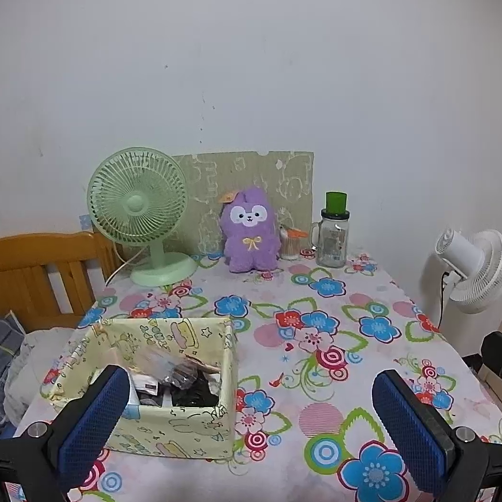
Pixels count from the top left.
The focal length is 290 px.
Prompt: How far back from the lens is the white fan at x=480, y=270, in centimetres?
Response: 69.0 cm.

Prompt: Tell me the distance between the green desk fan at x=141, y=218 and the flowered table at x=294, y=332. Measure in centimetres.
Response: 37.0 cm.

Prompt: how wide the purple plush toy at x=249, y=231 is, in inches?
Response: 5.2 in.

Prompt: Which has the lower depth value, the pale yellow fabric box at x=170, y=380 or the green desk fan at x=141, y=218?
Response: The pale yellow fabric box.

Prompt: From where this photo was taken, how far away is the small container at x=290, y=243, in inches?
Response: 29.7 in.

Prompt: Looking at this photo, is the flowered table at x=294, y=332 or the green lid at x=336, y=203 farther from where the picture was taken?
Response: The green lid.

